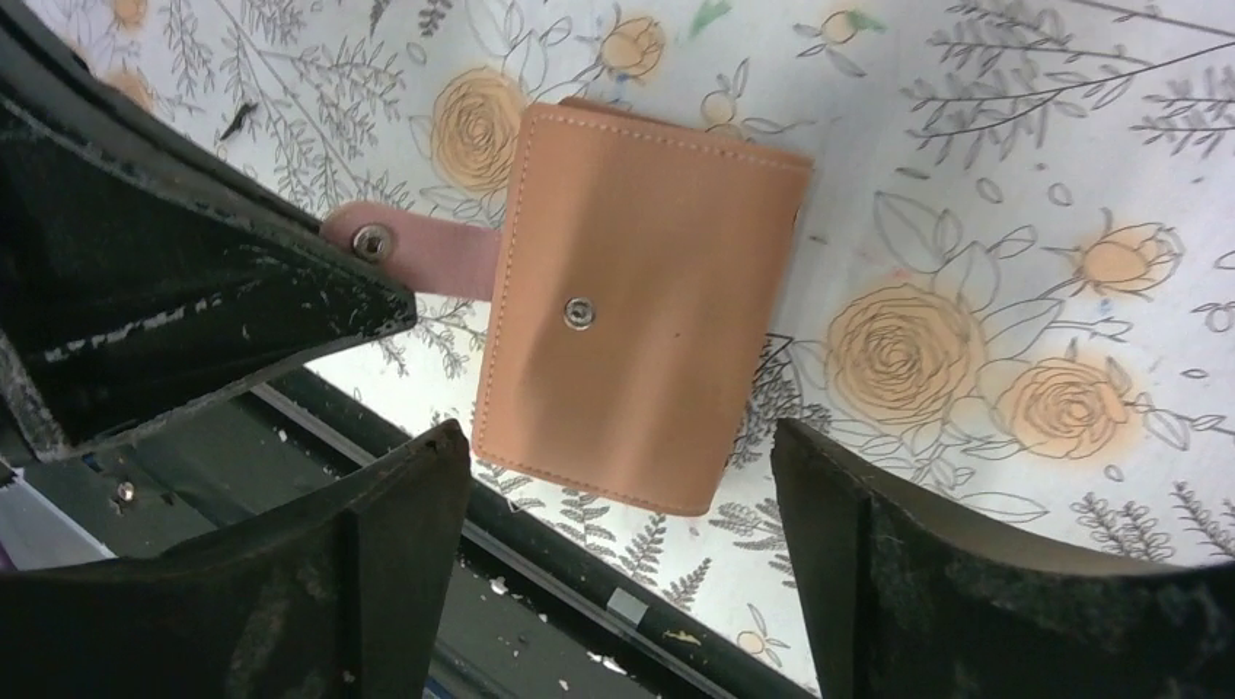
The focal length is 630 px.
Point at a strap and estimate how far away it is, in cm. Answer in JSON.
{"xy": [439, 261], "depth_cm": 17.3}
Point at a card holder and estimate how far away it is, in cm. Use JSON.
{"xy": [654, 204], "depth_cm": 16.2}
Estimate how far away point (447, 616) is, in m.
0.247
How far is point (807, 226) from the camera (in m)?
0.175
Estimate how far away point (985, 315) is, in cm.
16.3
